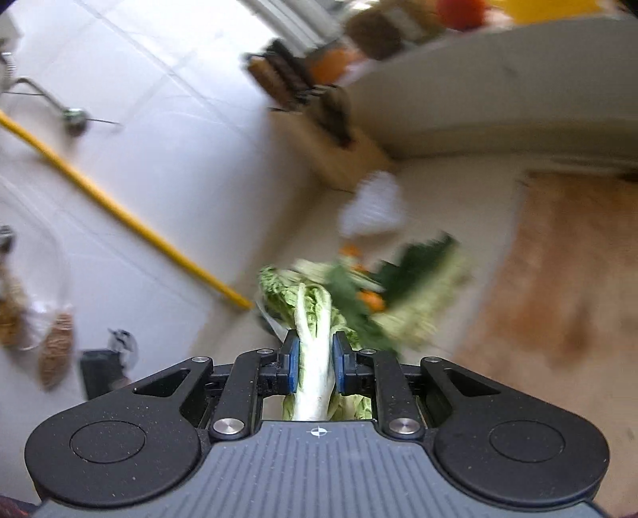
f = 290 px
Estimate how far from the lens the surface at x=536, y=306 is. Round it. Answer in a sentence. The camera is separated from the surface at x=536, y=306 by 20 cm.
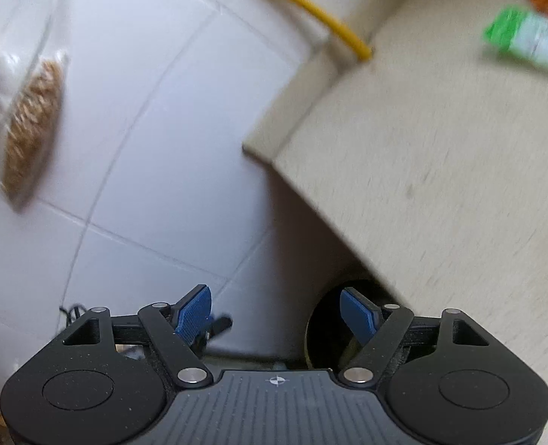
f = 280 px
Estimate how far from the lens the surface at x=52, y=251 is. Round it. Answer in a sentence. The camera is separated from the surface at x=52, y=251 by 32 cm.
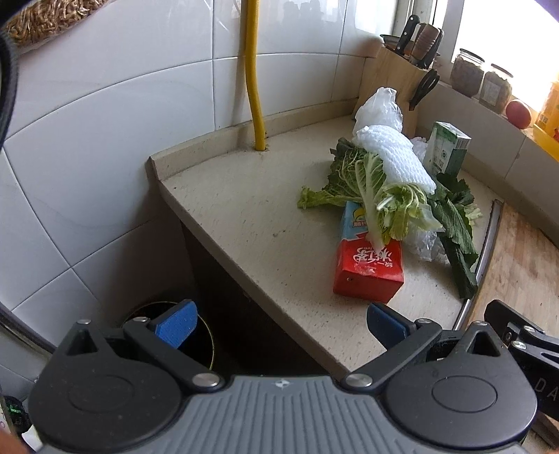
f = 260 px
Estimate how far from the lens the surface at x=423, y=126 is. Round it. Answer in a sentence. The camera is separated from the surface at x=423, y=126 by 54 cm.
